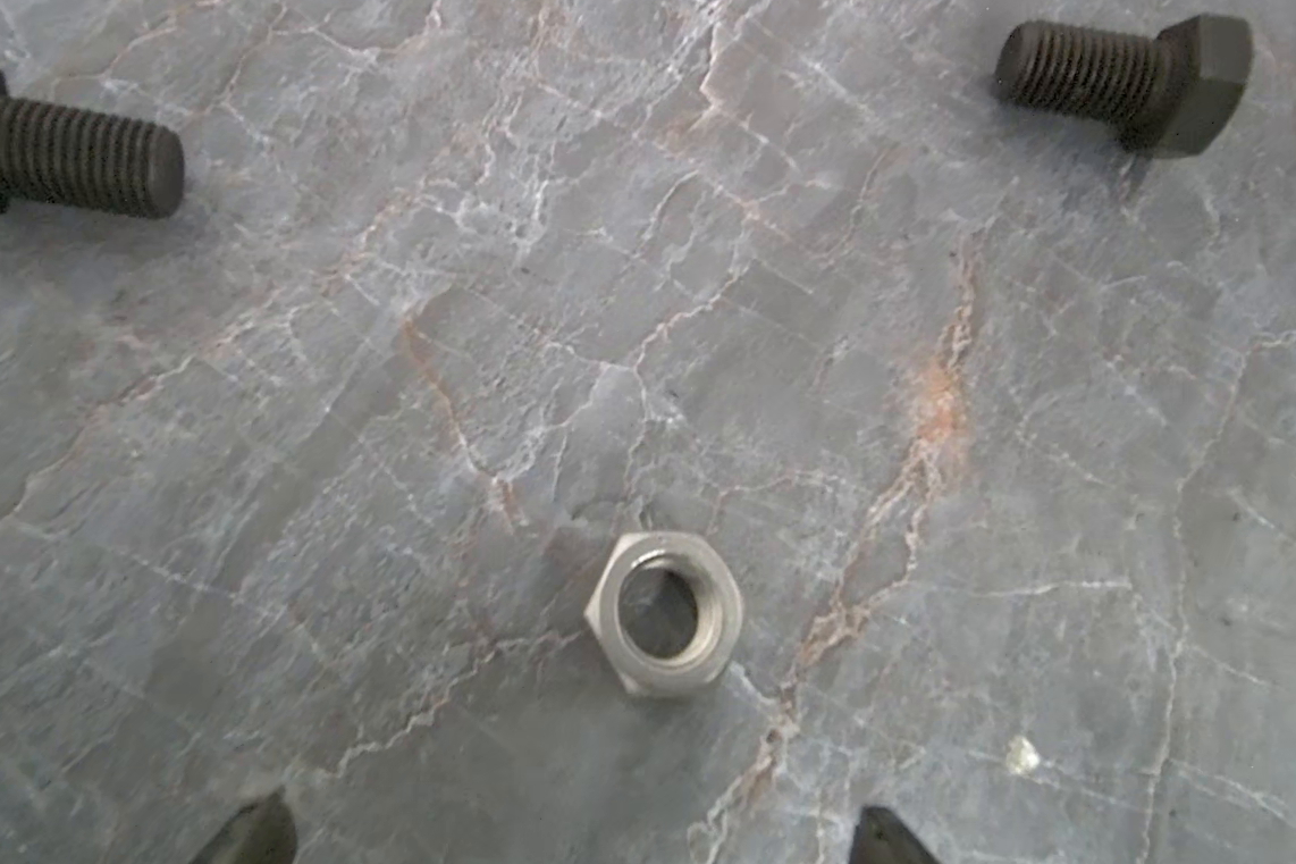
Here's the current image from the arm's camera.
Does moving the black threaded shank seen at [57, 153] a short way to the left in the image take it farther from the silver nut seen at [662, 613]? Answer: yes
Tap the black threaded shank on its side farthest from the silver nut seen at [662, 613]. Does it scoot left or right as the camera sees it? Answer: right
